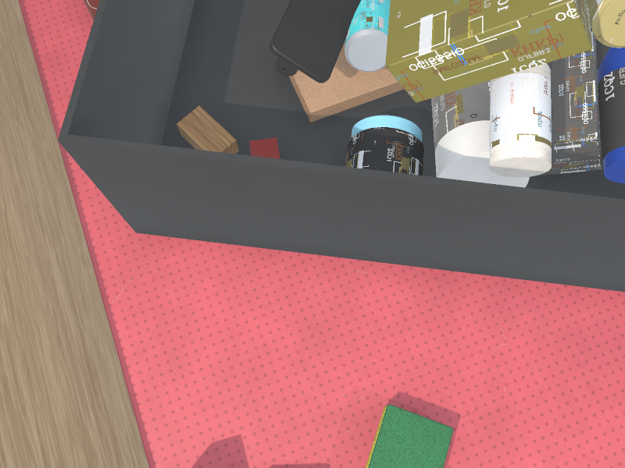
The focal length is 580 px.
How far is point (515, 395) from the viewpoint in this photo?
604 mm

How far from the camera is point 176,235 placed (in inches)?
25.53

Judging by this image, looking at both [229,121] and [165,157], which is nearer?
[165,157]

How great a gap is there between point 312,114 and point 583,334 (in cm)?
39.1

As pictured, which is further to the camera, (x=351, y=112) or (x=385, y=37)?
(x=351, y=112)

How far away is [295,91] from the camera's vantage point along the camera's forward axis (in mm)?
716

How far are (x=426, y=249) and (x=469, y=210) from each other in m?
0.113

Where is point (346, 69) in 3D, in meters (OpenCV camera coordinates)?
(0.041, -0.200, 0.700)

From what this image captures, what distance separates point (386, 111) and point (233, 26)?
23.0 centimetres

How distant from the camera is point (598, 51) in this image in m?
0.742

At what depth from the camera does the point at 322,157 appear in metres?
0.688

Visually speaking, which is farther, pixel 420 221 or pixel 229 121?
pixel 229 121

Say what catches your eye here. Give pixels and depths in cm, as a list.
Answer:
- block [206,132]: 66.3 cm
- bottle [521,123]: 48.8 cm

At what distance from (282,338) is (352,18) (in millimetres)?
359

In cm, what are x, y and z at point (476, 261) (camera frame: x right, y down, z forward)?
(17.1, 2.9, 60.5)

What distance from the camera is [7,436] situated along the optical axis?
0.674 meters

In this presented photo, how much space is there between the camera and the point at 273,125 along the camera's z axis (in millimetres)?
701

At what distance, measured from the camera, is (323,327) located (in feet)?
2.048
